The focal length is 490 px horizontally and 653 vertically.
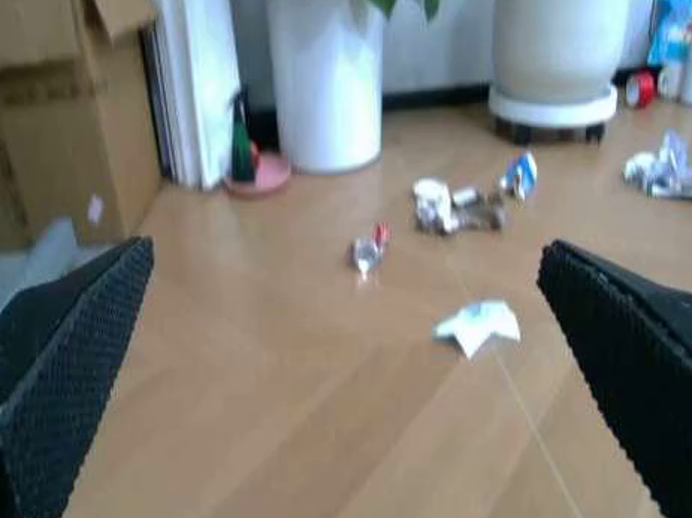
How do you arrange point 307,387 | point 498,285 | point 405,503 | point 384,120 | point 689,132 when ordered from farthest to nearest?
point 384,120 > point 689,132 > point 498,285 > point 307,387 > point 405,503

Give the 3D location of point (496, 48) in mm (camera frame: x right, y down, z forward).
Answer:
(497, -526, 1640)

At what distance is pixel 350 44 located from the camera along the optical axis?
141.4cm

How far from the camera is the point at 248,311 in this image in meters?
0.980

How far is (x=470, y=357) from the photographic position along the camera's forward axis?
2.793 ft

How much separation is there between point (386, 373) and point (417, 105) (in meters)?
1.388

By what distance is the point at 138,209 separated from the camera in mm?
1299

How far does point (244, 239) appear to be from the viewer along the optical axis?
47.91 inches

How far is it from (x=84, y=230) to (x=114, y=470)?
0.662 meters

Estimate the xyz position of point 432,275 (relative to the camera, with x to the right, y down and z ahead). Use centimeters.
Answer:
(18.3, 2.6, 105.7)

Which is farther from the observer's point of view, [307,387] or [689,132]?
[689,132]

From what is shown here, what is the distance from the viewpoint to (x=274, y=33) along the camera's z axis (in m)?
1.440

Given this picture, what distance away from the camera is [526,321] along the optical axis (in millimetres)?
919

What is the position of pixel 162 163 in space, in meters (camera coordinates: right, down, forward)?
(-0.603, -0.235, 1.534)

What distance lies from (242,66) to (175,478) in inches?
51.29

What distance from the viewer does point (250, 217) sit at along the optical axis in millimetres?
1319

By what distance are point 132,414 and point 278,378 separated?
0.245m

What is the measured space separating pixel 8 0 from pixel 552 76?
1464mm

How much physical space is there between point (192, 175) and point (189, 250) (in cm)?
34.6

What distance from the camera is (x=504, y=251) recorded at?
1117 mm

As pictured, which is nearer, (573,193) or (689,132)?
(573,193)

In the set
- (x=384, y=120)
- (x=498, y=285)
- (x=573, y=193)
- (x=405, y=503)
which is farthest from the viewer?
(x=384, y=120)

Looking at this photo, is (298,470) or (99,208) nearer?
(298,470)
